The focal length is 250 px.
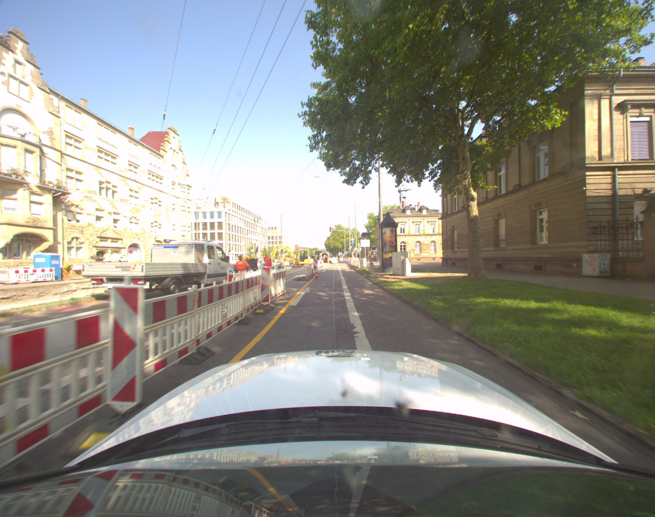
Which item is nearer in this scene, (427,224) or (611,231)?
(611,231)

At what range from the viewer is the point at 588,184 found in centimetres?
1193

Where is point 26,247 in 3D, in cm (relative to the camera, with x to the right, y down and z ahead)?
(-2761, -85, 2214)

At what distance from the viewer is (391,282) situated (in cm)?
1286

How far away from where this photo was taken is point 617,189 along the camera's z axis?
1182 cm

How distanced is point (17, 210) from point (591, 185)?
40.6 meters

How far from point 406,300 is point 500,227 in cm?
1494

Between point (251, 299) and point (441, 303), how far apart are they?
5.37 m

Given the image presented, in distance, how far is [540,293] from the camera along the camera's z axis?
7.73 metres

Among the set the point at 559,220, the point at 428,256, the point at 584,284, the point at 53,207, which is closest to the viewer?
the point at 584,284

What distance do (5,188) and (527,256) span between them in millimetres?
40373

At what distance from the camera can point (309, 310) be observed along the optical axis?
721 centimetres

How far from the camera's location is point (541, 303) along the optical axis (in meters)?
6.34

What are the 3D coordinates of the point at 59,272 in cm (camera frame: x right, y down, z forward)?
(-2246, 124, 2016)

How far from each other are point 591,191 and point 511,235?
5375 millimetres

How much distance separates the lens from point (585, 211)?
1196 centimetres

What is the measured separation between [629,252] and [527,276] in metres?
4.26

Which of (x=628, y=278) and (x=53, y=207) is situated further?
(x=53, y=207)

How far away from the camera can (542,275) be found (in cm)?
1324

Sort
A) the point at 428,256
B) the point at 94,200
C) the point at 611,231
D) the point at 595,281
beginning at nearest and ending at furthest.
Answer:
1. the point at 595,281
2. the point at 611,231
3. the point at 94,200
4. the point at 428,256

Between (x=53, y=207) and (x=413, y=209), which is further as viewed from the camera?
(x=413, y=209)

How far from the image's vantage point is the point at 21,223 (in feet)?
68.7

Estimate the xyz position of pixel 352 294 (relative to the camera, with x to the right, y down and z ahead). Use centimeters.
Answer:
(85, 156, 1038)
